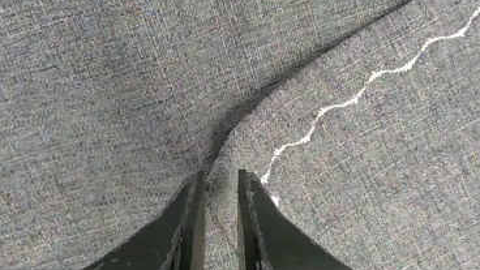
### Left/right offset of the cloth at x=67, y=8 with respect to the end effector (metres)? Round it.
0.05 metres left.

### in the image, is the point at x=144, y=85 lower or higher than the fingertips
Higher.

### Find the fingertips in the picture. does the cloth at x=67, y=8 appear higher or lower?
Higher.

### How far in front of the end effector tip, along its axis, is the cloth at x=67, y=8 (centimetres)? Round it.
About 5 centimetres.

